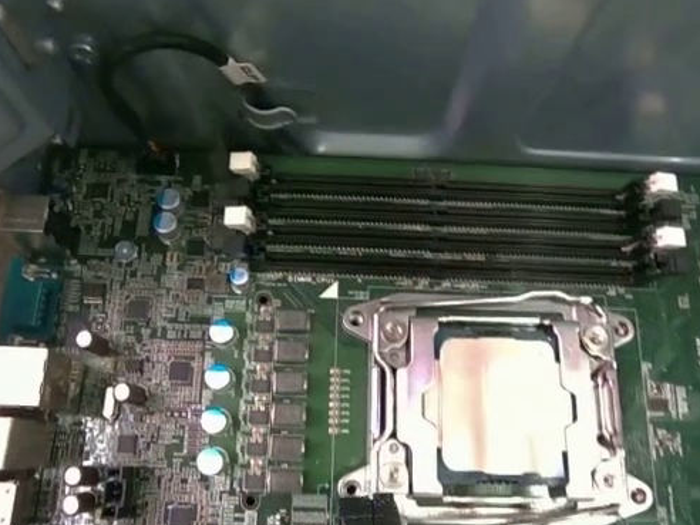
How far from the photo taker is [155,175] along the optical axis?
0.208 meters

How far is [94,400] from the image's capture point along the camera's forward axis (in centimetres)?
18.0

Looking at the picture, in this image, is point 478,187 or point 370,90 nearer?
point 370,90

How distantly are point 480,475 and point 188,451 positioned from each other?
3.71 inches

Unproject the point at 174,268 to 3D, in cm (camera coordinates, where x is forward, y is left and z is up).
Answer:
(19.7, 6.2, -0.2)

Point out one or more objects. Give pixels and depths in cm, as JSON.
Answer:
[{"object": "cpu cover", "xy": [591, 380], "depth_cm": 18.8}]

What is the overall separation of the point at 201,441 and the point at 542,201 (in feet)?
0.483

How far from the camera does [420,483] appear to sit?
173 mm

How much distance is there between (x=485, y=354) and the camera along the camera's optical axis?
18.6 centimetres

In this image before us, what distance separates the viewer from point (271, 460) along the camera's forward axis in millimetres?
176

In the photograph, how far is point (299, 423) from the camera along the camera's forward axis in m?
0.175

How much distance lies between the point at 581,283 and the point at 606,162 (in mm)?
49

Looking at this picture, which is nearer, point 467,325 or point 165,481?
point 165,481

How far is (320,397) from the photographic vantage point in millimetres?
185

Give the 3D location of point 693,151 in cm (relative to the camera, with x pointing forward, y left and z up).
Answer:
(21.1, -12.6, 4.0)

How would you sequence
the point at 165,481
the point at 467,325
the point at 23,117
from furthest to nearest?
the point at 467,325 > the point at 165,481 > the point at 23,117

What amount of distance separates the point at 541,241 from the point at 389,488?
102 mm

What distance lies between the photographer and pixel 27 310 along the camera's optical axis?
180mm
